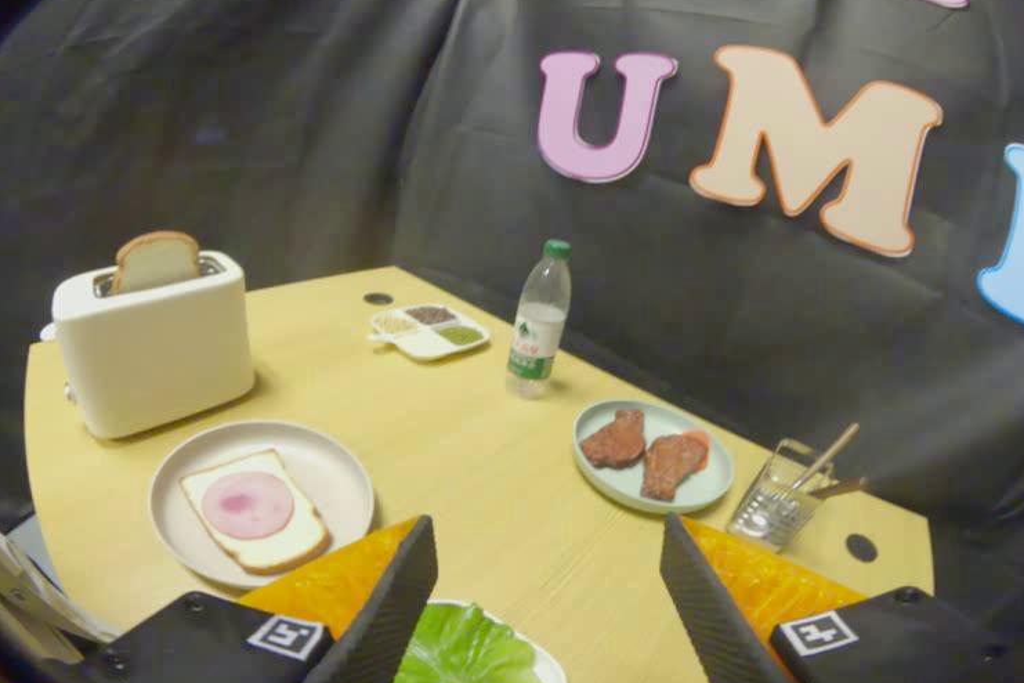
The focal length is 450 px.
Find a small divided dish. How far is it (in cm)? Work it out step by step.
Pixel: (427, 331)
Edges: (373, 333), (488, 333)
Size in pixels = 488 - 373 = 115 px
True size ≈ 18.6 cm
Depth = focal length · true size / size in pixels = 450 · 18.6 / 115 = 72.8 cm
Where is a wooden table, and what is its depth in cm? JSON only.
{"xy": [496, 444], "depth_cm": 51.0}
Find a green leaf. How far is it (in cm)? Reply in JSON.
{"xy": [469, 675], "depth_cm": 23.9}
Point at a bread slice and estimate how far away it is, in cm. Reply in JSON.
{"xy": [299, 537], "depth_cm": 29.1}
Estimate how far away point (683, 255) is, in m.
0.719
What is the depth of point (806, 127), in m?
0.534
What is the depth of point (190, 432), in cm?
36.7
